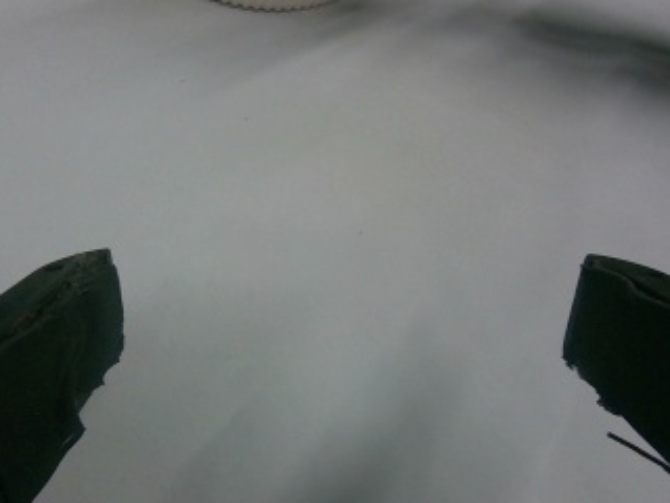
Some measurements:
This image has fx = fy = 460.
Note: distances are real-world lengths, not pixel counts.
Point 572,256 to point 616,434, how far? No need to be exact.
A straight line from point 572,256 to point 616,434 would be 77 mm long.
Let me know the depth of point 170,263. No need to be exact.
The estimated depth of point 170,263 from the camera is 160 mm.
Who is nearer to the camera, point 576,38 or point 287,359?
In this photo, of point 576,38 and point 287,359, the one closer to the camera is point 287,359.
